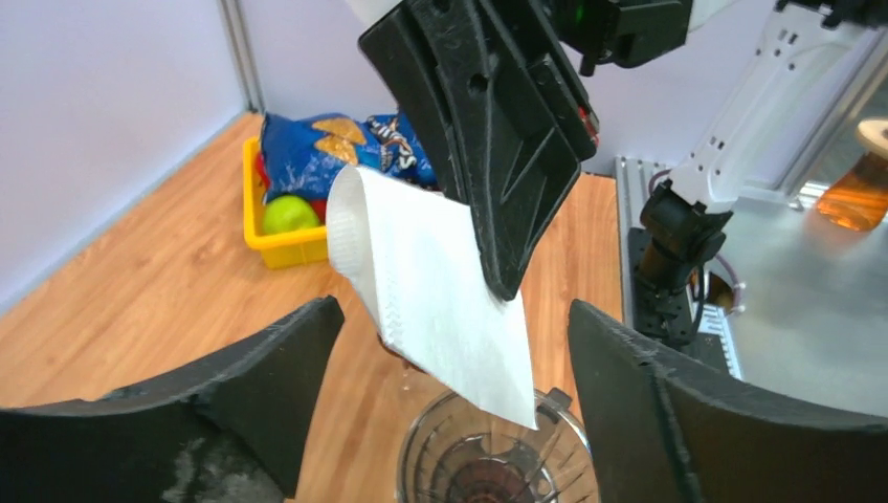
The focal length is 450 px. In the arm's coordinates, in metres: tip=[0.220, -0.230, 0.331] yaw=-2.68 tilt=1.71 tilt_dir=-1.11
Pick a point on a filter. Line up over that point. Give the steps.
Filter: pixel (429, 304)
Spot straight below the gripper: (447, 308)
Error right in the picture ≈ -0.006 m
Error up in the picture ≈ -0.007 m
Picture right, in the arm's axes = (cos(yaw), sin(yaw)) = (cos(-2.68), sin(-2.68)) = (-0.895, -0.445)
Picture up, in the arm's axes = (-sin(yaw), cos(yaw)) = (0.445, -0.895)
Move = error right · picture right + error up · picture up = -0.006 · (-0.895, -0.445) + (-0.007) · (0.445, -0.895) = (0.002, 0.009) m
Target = tip + move = (0.220, -0.230) + (0.002, 0.009) = (0.222, -0.221) m
Distance to move = √(0.002² + 0.009²) = 0.009 m
Already lined up (within 0.02 m)? 0.009 < 0.02, so yes
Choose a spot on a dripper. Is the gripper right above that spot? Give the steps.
Dripper: pixel (492, 461)
Spot straight below the gripper: (447, 308)
Error right in the picture ≈ 0.026 m
Error up in the picture ≈ 0.019 m, ignoring height (the point only appears below the landing spot because of the viewpoint)
Picture right, in the arm's axes = (cos(yaw), sin(yaw)) = (cos(-2.68), sin(-2.68)) = (-0.895, -0.445)
Picture up, in the arm's axes = (-sin(yaw), cos(yaw)) = (0.445, -0.895)
Move = error right · picture right + error up · picture up = 0.026 · (-0.895, -0.445) + 0.019 · (0.445, -0.895) = (-0.015, -0.029) m
Target = tip + move = (0.220, -0.230) + (-0.015, -0.029) = (0.205, -0.259) m
Distance to move = √((-0.015)² + (-0.029)²) = 0.033 m
Lined up (within 0.02 m)? 0.033 ≥ 0.02, so no
